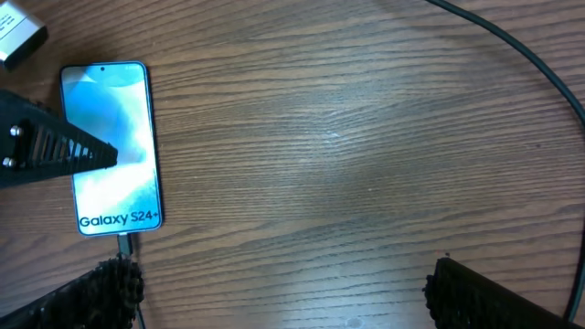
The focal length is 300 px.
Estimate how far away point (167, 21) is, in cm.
27.4
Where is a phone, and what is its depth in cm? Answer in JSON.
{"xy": [104, 87], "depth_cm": 27.6}
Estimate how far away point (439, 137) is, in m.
0.235
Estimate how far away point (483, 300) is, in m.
0.071
